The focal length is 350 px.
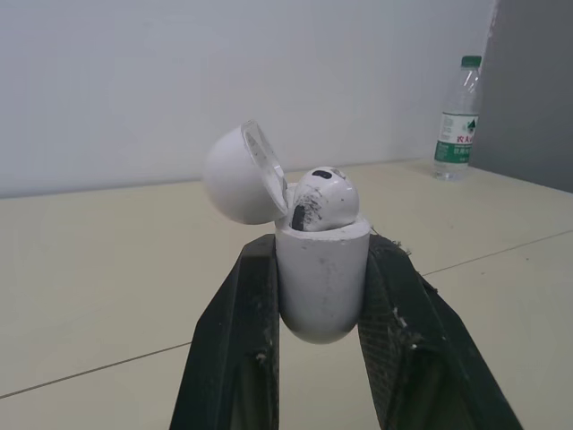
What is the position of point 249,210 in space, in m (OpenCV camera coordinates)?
(-0.008, -0.001, 0.071)

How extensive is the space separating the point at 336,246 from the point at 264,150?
0.025m

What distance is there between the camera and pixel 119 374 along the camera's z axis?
0.238 m

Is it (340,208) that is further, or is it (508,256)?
(508,256)

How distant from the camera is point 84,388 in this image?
0.226 metres

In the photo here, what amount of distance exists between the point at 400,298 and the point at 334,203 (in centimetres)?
2.2

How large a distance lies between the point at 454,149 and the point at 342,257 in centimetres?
69.4

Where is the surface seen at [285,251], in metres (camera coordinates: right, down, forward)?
(0.000, 0.007, 0.074)

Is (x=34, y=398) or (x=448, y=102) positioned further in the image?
(x=448, y=102)

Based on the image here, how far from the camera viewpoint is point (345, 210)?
0.073 metres

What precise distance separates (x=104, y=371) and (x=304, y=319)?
0.224 meters

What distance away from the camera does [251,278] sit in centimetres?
7.0

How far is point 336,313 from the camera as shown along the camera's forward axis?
7.5 cm

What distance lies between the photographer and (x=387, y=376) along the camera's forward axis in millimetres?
66

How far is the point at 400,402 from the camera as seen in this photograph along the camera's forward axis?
0.064 metres

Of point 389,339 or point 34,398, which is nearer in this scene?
point 389,339

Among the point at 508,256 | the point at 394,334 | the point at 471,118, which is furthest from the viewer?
the point at 471,118

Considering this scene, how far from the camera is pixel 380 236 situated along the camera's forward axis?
0.271ft

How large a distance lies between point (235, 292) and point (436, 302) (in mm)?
38

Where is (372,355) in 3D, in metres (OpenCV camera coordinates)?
(0.018, 0.029, 0.073)

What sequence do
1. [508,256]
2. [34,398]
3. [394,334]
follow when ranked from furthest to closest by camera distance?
[508,256]
[34,398]
[394,334]

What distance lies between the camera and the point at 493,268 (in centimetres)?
38.4
